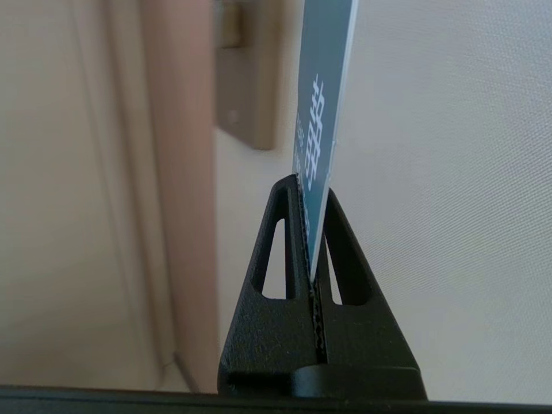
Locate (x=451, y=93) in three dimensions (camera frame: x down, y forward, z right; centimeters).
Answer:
(-5.1, 16.7, 7.9)

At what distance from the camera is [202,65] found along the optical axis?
434mm

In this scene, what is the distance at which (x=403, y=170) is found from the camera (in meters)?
0.200

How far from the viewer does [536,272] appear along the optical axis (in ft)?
0.524

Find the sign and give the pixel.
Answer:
(324, 97)

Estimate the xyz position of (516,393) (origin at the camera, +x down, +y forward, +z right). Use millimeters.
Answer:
(92, 183, 119)

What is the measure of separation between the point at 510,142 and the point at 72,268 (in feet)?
2.434

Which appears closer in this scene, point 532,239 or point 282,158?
point 532,239

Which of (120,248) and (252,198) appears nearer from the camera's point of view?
(252,198)

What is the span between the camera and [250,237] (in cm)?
38.3

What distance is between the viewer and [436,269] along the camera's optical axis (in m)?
0.201

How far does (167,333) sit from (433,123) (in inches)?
37.40

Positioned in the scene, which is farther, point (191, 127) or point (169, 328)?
point (169, 328)

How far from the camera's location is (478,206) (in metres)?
0.172

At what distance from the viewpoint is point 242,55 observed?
0.294 metres

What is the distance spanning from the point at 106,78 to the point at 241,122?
0.372 metres

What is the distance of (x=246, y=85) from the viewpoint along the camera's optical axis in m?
0.301

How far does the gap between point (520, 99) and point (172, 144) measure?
533 millimetres
